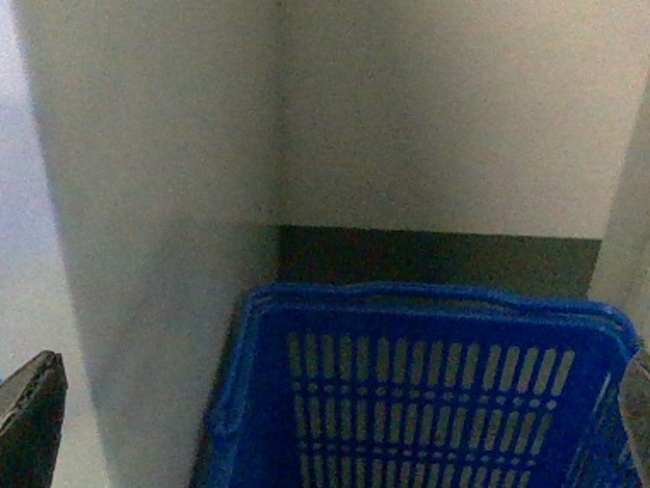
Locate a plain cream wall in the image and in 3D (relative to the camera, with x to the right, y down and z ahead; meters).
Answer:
(468, 16), at (0.141, -0.226, 0.676)

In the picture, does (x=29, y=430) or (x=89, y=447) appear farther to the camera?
(x=89, y=447)

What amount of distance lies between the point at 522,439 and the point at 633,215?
276 mm

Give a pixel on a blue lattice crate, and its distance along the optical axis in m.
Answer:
(418,406), 0.655 m

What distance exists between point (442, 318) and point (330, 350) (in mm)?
108

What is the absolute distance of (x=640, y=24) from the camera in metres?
0.647

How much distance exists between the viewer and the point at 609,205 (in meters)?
0.754

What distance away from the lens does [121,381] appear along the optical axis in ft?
0.966

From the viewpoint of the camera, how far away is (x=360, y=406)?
2.164ft

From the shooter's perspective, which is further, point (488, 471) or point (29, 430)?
point (488, 471)

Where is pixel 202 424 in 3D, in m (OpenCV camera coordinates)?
(-0.085, 0.123, 0.464)

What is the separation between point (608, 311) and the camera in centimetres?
56.6

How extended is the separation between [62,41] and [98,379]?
0.429 ft

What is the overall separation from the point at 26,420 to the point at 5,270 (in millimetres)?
161

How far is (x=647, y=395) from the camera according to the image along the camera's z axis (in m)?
0.098

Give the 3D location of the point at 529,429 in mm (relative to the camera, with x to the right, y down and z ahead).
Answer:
(194, 177, 665)

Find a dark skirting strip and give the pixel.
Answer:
(435, 255)

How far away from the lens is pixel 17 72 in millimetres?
191

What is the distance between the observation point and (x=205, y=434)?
0.476 m

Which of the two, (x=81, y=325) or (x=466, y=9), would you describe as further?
(x=466, y=9)
